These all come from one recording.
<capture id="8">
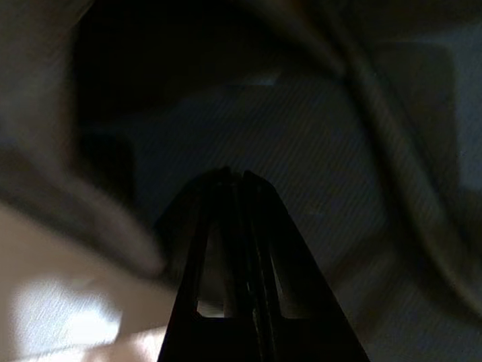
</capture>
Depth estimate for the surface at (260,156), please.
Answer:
0.158 metres
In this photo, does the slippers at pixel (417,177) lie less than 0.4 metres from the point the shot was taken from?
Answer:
yes
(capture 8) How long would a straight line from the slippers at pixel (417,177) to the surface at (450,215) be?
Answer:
0.019 metres
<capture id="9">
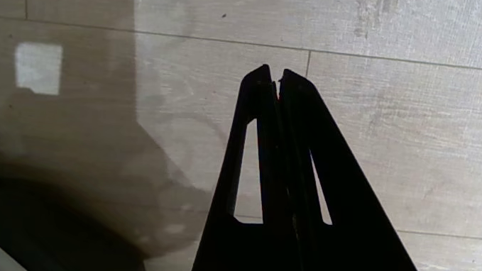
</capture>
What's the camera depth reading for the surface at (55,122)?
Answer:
0.492 metres
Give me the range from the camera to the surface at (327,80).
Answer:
0.473 metres
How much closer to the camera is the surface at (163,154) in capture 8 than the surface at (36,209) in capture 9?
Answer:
0.325 metres
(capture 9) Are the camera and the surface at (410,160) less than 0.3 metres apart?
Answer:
no
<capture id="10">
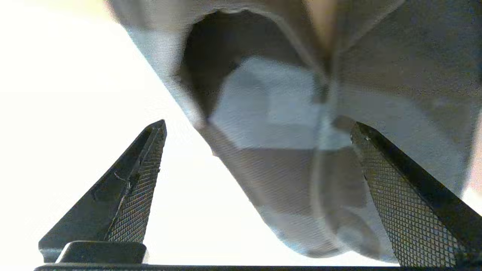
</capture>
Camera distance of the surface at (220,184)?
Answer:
0.240 metres
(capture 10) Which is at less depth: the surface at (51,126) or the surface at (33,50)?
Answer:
the surface at (33,50)
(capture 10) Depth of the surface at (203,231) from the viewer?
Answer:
0.250 metres
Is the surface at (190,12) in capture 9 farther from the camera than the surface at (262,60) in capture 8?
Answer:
yes
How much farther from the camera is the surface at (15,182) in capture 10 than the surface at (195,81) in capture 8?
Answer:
0.106 metres
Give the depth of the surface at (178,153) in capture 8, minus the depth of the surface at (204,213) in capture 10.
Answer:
-0.094 metres
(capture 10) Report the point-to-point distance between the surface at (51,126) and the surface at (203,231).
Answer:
0.192 metres
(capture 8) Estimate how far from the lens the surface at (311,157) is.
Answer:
0.162 metres
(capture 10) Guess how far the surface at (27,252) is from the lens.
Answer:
0.268 metres
